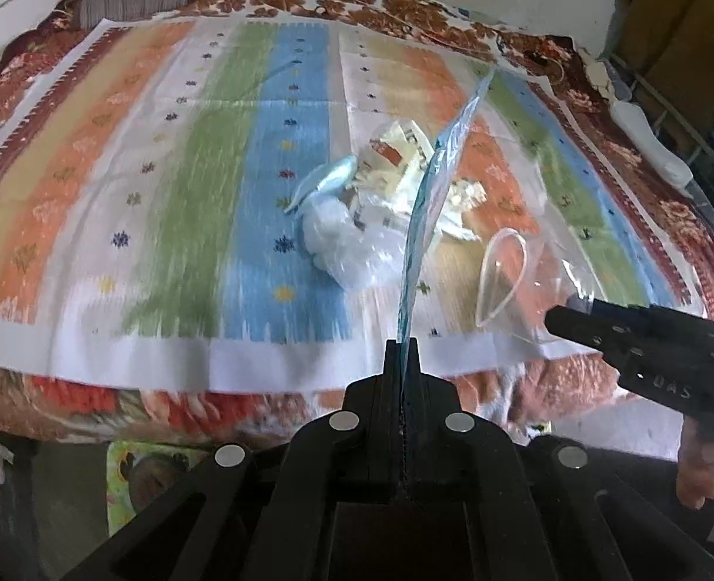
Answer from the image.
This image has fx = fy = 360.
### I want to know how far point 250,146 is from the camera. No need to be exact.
46 cm.

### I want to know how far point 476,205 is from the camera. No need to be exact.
48 cm.

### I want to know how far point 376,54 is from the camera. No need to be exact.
70 cm.

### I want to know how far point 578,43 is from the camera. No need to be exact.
99 cm.

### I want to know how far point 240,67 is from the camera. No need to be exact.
57 cm.

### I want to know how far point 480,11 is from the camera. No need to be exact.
94 cm.

